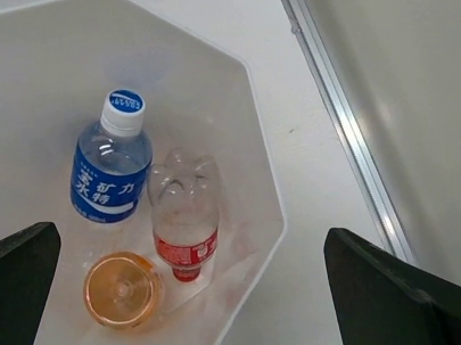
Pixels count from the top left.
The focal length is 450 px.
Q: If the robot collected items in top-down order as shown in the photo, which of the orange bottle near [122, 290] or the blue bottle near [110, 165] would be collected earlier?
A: the blue bottle
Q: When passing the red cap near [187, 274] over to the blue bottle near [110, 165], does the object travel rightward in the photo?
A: no
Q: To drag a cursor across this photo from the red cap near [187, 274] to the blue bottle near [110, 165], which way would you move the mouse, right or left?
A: left
